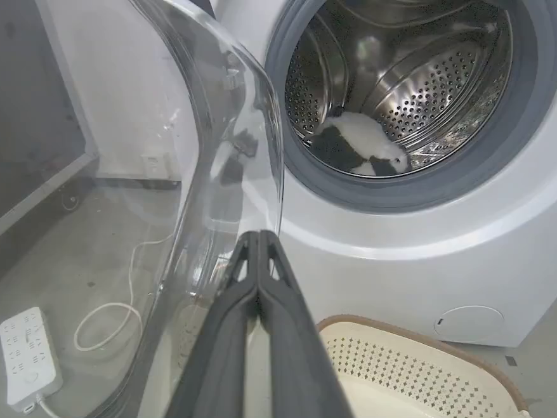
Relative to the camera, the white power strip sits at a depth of sixty-five centimetres.
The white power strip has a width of ten centimetres.
